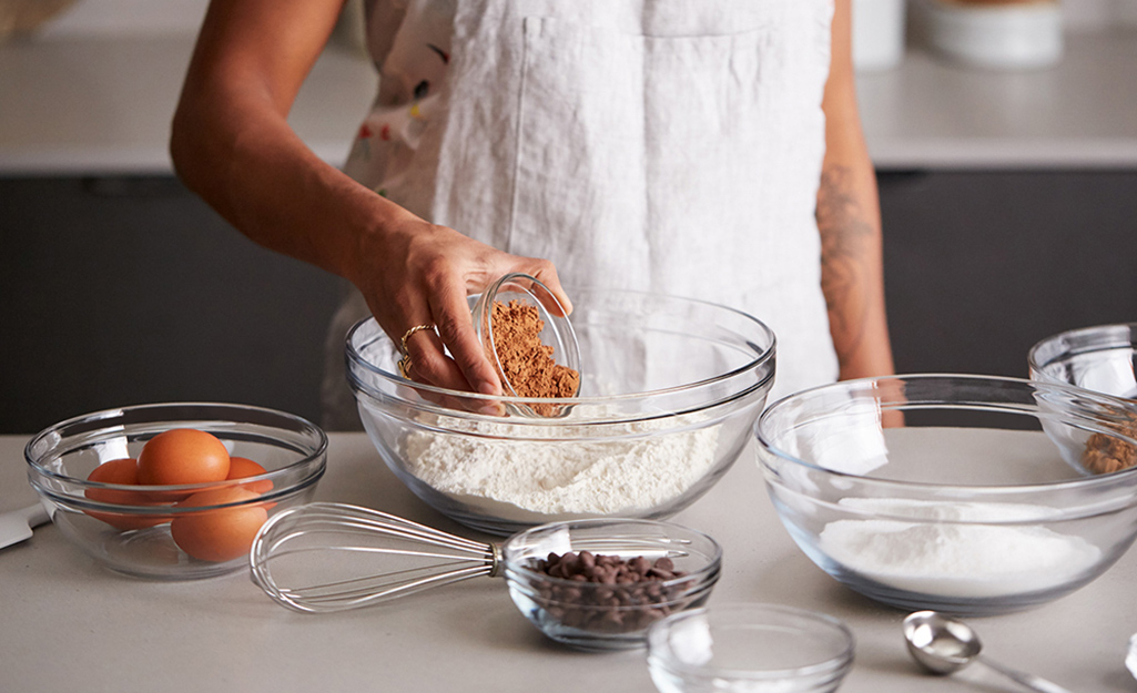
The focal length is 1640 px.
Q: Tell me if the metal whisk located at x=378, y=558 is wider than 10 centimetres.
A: nope
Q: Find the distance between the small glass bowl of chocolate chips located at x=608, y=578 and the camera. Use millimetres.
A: 869 millimetres
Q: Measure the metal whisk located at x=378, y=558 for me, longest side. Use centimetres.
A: 25.4 centimetres
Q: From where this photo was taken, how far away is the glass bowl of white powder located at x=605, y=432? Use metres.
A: 0.984 metres
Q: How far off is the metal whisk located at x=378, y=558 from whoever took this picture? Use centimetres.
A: 99.4 centimetres
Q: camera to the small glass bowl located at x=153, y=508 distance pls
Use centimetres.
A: 93.7 centimetres
